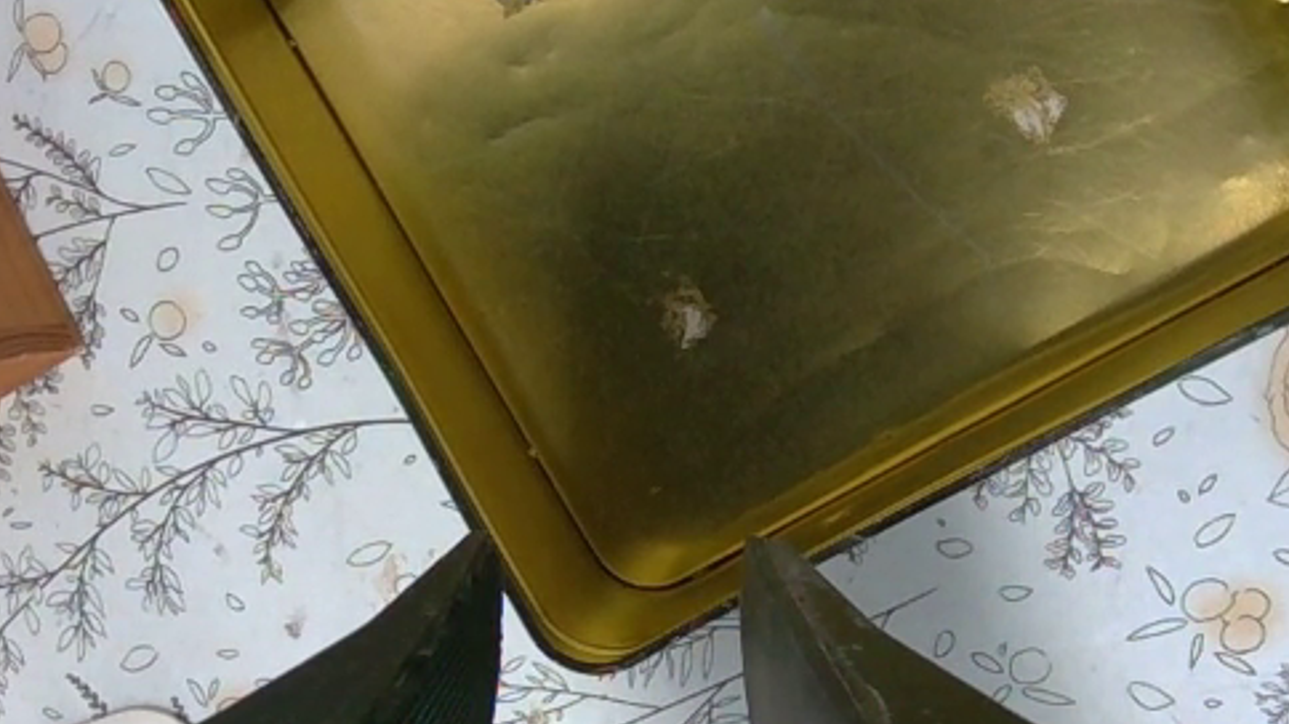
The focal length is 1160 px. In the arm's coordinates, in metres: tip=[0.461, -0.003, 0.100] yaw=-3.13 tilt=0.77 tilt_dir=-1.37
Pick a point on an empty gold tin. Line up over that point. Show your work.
Empty gold tin: pixel (821, 115)
Where the gripper would land: (708, 457)
Gap right in the picture ≈ 0.023 m
Gap up in the picture ≈ 0.068 m
Picture right, in the arm's axes = (cos(yaw), sin(yaw)) = (cos(-3.13), sin(-3.13)) = (-1.000, -0.012)
Picture up, in the arm's axes = (-sin(yaw), cos(yaw)) = (0.012, -1.000)
Move = gap right × picture right + gap up × picture up = 0.023 × (-1.000, -0.012) + 0.068 × (0.012, -1.000) = (-0.022, -0.068) m
Goal = tip + move = (0.461, -0.003) + (-0.022, -0.068) = (0.439, -0.071) m
Length of the move = √((-0.022)² + (-0.068)²) = 0.071 m
Already lined up (within 0.02 m)? 0.071 ≥ 0.02, so no
